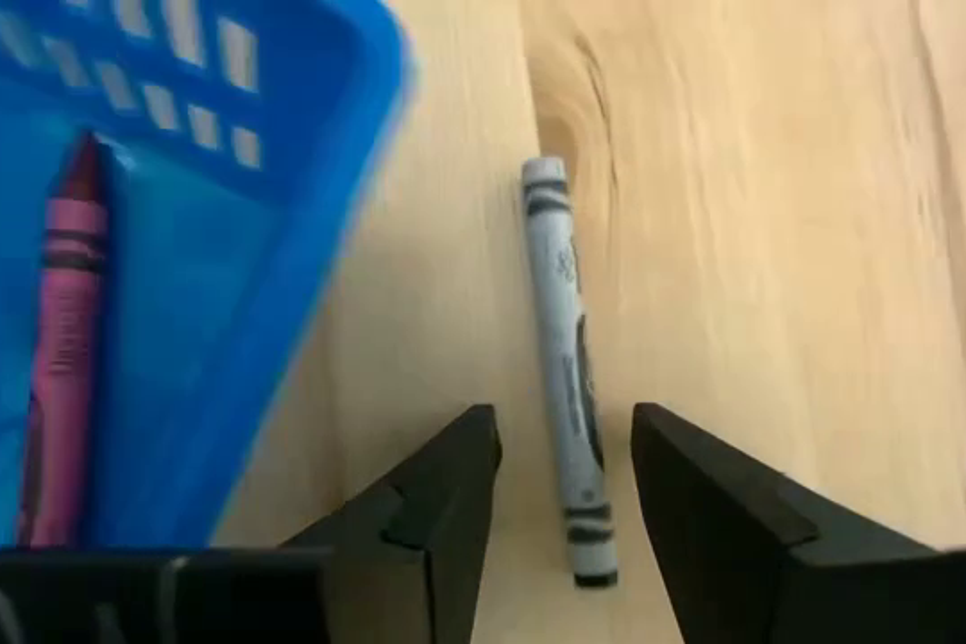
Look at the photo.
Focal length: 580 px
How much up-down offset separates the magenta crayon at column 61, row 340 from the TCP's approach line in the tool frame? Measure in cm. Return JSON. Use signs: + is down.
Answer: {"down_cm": -2.3}
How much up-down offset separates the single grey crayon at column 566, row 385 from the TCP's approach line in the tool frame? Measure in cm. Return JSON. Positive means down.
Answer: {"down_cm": -1.1}
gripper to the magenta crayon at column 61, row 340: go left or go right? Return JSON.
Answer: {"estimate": "left"}
